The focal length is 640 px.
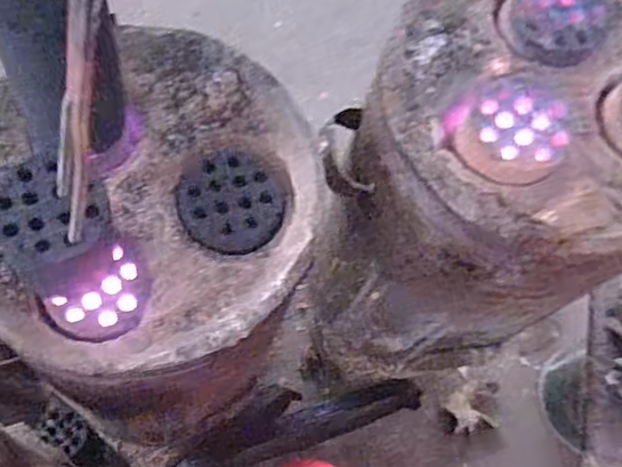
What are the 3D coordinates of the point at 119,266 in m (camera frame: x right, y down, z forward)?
(-0.186, 0.032, 0.601)

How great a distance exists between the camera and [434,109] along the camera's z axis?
72.7 cm

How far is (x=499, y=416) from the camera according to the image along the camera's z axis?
1.461 m

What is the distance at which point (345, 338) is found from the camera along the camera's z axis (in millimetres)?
1072

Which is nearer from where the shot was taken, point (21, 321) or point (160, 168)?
point (21, 321)

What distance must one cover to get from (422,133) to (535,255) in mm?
161

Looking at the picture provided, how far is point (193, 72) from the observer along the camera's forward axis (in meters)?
0.690

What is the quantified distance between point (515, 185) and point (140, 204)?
0.358 m

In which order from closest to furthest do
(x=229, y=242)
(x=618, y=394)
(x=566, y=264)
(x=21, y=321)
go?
(x=21, y=321) < (x=229, y=242) < (x=566, y=264) < (x=618, y=394)

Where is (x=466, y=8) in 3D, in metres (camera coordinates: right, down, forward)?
(0.151, -0.226, 0.785)

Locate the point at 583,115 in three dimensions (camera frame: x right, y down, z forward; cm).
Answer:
(26.5, -10.8, 75.9)

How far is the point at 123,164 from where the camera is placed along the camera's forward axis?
2.117 feet

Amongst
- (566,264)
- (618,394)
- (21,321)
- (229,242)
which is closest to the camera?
(21,321)

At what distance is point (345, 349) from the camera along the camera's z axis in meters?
1.075

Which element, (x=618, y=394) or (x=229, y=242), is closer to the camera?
(x=229, y=242)

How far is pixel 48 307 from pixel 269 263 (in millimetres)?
215

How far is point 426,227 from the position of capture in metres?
0.726

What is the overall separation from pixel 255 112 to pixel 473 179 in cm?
22.3

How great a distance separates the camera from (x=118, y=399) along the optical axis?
98.7 cm

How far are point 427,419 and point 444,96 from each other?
2.967ft

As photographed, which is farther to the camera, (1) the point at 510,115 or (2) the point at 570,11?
(2) the point at 570,11

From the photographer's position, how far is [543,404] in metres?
1.484

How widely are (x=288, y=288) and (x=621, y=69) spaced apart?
16.87 inches
